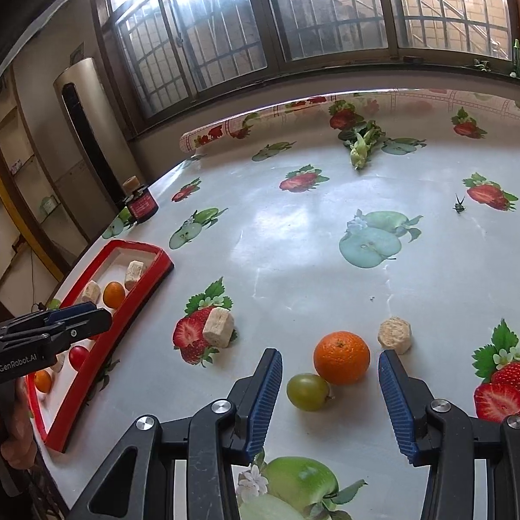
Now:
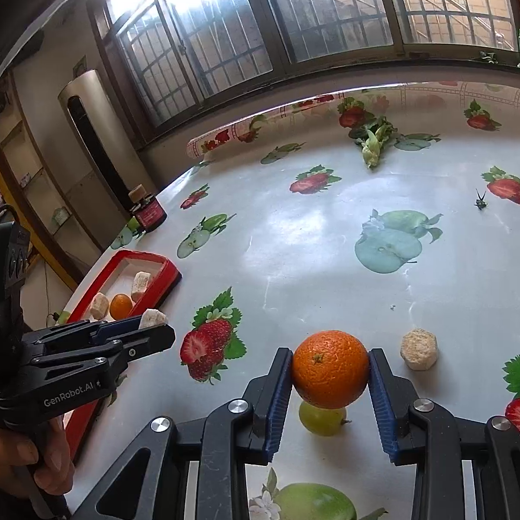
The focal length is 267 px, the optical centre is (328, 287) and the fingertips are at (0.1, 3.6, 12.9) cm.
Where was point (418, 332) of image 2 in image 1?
[394, 319]
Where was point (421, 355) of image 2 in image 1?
[396, 340]
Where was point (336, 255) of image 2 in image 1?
[322, 251]
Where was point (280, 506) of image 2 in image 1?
[268, 479]
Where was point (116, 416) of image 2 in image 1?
[108, 400]
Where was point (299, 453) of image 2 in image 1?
[285, 428]
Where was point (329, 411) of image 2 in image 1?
[315, 388]
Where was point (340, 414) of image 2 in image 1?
[325, 390]
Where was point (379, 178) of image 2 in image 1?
[365, 180]
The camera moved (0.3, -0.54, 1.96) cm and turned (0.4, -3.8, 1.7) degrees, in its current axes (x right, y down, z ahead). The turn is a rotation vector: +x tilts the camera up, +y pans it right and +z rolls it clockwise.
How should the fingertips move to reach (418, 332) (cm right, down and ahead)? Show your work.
In image 1: (394, 319)
Lens distortion: small
With the camera's turn undone = (394, 319) rotated by (-0.4, 3.8, -1.7) degrees = (414, 319)
Parallax in y = 319 − 332 = -13 px
Pixels from centre = 319 − 287 = 32 px
Depth = (focal length × move down − pixels from centre × move ahead) / parallax = (267 × (-0.54) − 32 × 1.96) / (-13) = (-144.18 − 62.72) / (-13) = -206.9 / (-13) = 15.9 cm
Right of the camera ≈ 5.6 cm
Down from the camera ≈ 2.8 cm
From the fingertips = (right, down, depth) − fingertips = (5.6, 2.8, 15.9) − (0.1, 3.6, 12.9) = (5.5, -0.8, 3.0) cm
Between the fingers? no
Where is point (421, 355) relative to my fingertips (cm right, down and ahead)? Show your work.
In image 1: (396, 340)
Lens distortion: too large to triangulate
Estimated depth ≈ 14.5 cm
Right of the camera ≈ 5.4 cm
Down from the camera ≈ 4.0 cm
From the fingertips = (right, down, depth) − fingertips = (5.4, 4.0, 14.5) − (0.1, 3.6, 12.9) = (5.3, 0.4, 1.6) cm
Between the fingers? no
